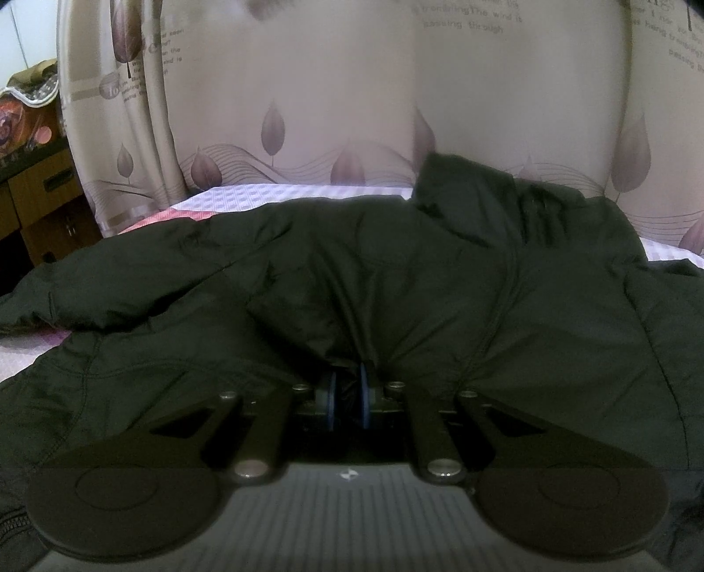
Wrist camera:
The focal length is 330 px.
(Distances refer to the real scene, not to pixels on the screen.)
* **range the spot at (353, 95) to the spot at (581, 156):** 30.0 centimeters.
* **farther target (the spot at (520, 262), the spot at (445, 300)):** The spot at (520, 262).
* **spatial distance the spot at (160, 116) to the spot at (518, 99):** 55.7 centimeters.
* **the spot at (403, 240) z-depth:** 22.1 centimeters.
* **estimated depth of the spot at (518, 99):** 27.8 centimeters.
